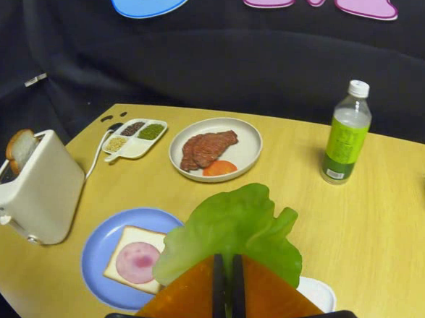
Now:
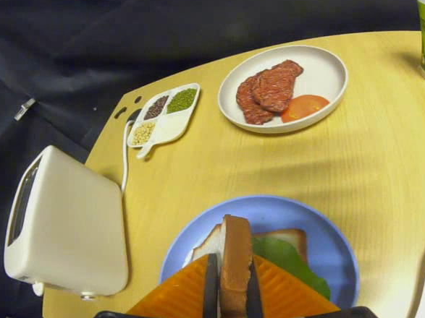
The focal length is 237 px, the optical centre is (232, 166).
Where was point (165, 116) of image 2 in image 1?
[135, 139]
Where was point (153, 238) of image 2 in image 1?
[93, 215]
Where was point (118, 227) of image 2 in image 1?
[73, 202]
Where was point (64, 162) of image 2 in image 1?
[56, 142]
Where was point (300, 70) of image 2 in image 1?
[235, 141]
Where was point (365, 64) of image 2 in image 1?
[283, 150]
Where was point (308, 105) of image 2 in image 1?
[222, 168]
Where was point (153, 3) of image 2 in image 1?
[167, 47]
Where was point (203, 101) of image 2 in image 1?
[163, 139]
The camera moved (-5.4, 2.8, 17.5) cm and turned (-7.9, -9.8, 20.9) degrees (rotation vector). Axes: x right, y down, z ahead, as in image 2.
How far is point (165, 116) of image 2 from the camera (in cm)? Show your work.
In image 1: (135, 139)
Lens distortion: too large to triangulate
Estimated depth ≈ 43.2 cm
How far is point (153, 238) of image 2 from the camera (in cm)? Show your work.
In image 1: (93, 215)
Lens distortion: too large to triangulate
Estimated depth ≈ 29.5 cm
